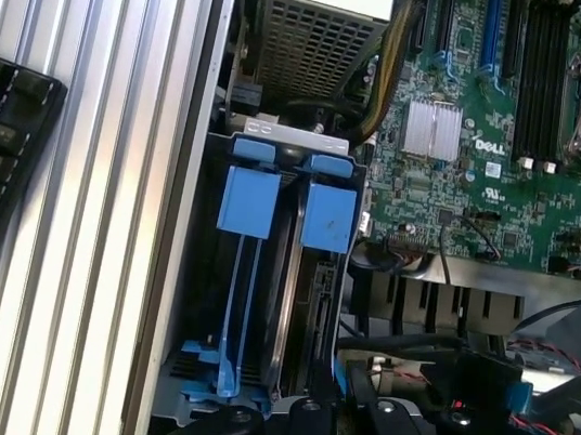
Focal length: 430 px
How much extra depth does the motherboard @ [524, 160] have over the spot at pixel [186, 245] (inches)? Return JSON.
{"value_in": 6.2}
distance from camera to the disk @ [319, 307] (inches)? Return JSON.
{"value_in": 6.9}
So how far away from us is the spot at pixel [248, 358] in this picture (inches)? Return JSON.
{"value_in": 7.8}
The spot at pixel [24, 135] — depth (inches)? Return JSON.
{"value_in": 11.1}
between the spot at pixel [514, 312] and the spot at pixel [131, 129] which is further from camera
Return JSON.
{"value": "spot at pixel [131, 129]"}
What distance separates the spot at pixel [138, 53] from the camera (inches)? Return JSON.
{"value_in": 12.7}
